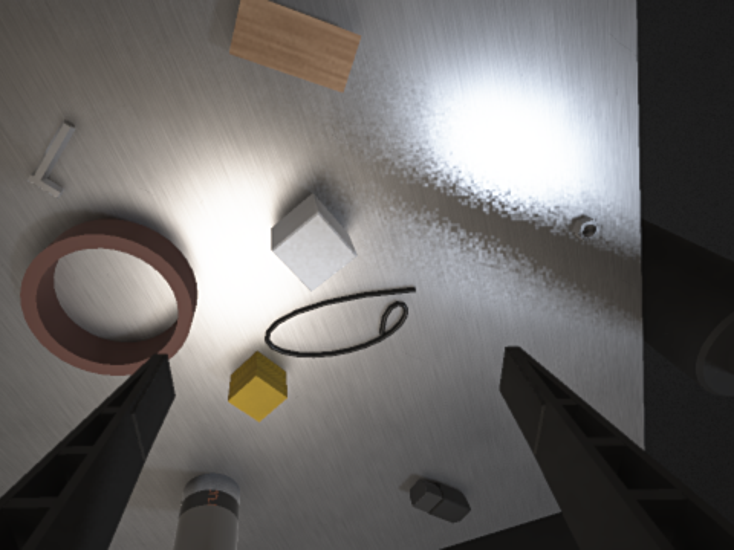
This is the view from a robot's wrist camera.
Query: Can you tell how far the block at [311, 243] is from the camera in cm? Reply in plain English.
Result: Relative to the camera, the block at [311, 243] sits at a depth of 24.5 centimeters.
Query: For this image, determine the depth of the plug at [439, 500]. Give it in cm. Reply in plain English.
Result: The plug at [439, 500] appears at a camera distance of 38.4 centimeters.
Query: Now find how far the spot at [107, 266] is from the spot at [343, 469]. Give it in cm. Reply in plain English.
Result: Measured point to point, the spot at [343, 469] and the spot at [107, 266] are 23.6 centimeters apart.
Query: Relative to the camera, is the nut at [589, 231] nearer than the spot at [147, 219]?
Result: no
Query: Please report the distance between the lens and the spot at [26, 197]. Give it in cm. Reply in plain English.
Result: Measured from the camera, the spot at [26, 197] is 23.9 centimeters away.
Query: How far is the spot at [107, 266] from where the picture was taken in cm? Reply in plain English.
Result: The camera sees the spot at [107, 266] at a depth of 26.5 centimeters.
